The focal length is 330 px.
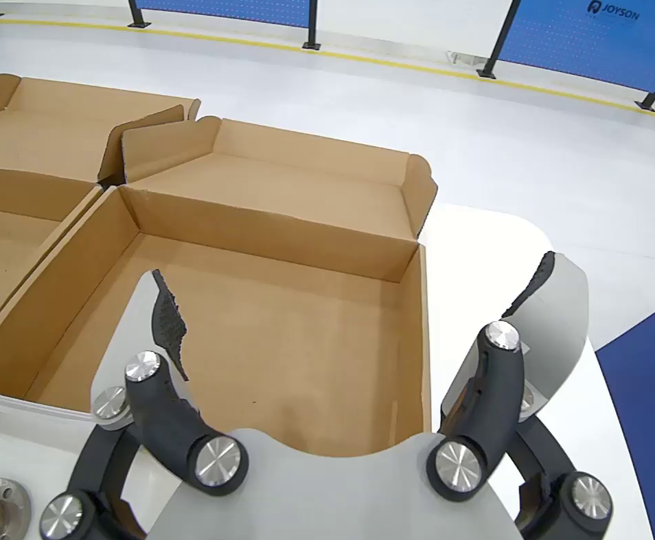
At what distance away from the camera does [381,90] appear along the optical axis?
2160mm

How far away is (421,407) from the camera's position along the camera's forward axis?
0.772 feet

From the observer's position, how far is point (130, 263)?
361 millimetres

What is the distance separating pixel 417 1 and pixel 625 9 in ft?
5.133

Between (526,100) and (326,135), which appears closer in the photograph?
(326,135)

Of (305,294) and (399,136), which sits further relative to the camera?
(399,136)

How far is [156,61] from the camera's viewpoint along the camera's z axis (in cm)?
218.3

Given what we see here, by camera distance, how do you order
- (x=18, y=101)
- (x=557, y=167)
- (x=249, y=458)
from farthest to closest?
(x=557, y=167) > (x=18, y=101) > (x=249, y=458)

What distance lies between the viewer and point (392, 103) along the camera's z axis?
205.9 centimetres

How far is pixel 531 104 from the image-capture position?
2228mm

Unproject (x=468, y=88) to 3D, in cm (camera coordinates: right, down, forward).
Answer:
(105.2, -137.6, 231.0)

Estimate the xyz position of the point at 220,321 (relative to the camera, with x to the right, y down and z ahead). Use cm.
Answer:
(-10.7, 5.0, 33.4)

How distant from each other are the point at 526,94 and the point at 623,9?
2.938ft

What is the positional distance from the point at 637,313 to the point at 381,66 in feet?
7.625

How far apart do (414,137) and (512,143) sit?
0.644m

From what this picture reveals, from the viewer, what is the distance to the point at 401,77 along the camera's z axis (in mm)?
2327

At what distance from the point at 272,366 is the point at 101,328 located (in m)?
0.161

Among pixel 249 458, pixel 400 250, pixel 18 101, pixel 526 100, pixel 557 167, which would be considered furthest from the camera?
pixel 526 100

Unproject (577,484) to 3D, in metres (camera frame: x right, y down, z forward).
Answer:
(0.052, 0.046, 0.066)

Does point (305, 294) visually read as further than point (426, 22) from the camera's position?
No

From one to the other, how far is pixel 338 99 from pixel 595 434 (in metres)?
2.146

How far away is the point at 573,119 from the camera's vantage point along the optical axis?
2.134 m

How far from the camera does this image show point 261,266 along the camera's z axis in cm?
37.6
